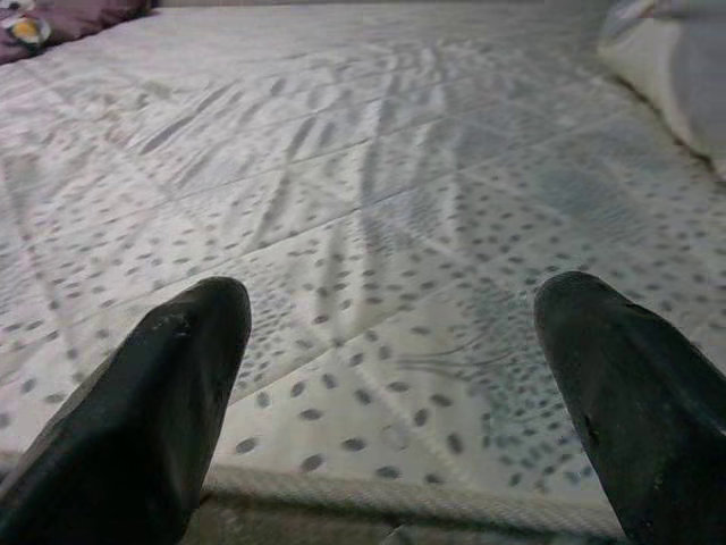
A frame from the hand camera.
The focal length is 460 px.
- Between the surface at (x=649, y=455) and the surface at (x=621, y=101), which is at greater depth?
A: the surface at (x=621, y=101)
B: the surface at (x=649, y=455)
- A: the surface at (x=621, y=101)
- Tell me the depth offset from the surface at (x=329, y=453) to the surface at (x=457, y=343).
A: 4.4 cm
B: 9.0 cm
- A: 4.4 cm
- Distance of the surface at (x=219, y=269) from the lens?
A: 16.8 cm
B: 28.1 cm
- B: 28.1 cm
